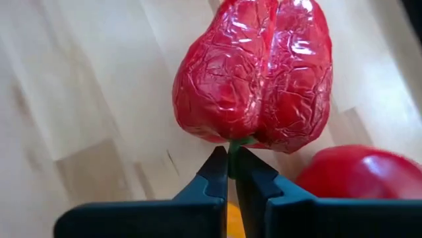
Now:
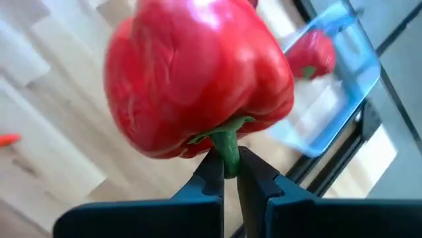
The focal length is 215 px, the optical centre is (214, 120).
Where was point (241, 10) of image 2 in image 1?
moved
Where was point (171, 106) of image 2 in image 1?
moved
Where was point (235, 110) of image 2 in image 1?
moved
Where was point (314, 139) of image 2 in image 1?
out of view
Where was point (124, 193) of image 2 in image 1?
out of view
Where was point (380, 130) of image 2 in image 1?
out of view
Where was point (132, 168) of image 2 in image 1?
out of view
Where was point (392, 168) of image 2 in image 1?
out of view
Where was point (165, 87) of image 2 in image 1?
moved
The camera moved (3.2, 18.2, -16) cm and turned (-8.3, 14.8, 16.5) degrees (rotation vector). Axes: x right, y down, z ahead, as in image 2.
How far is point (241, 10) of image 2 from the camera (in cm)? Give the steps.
Same point in image 1: it moved, so can't triangulate
Estimated depth ≈ 8.0 cm
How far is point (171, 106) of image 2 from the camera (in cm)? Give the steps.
Same point in image 1: it moved, so can't triangulate
Estimated depth ≈ 7.7 cm
